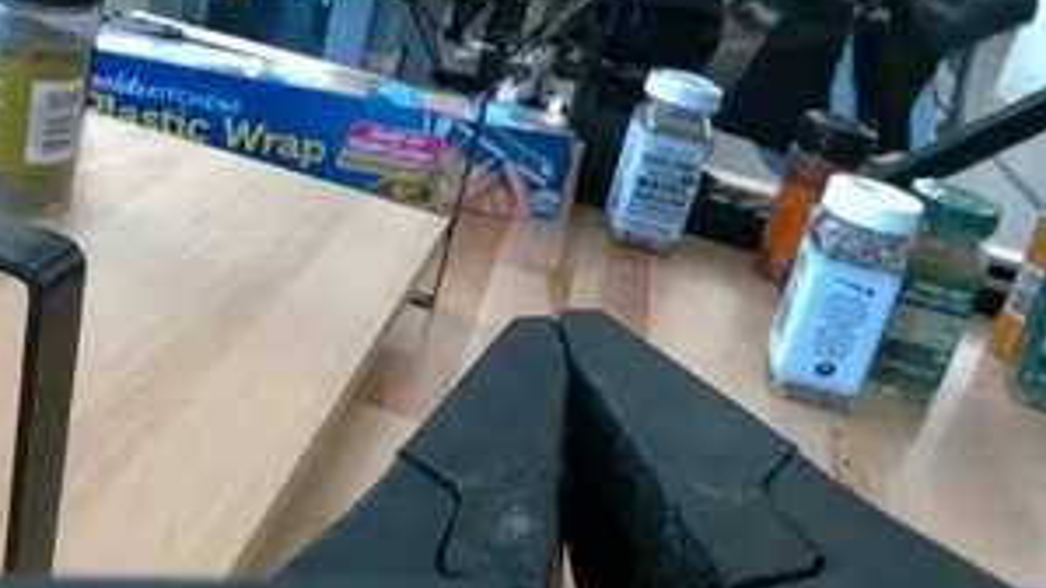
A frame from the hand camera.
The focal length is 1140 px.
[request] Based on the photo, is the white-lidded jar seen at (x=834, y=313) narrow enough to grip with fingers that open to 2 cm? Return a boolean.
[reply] False
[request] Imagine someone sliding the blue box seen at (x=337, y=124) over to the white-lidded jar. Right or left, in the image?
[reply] right
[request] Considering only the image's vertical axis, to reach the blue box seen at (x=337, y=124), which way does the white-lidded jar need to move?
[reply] up
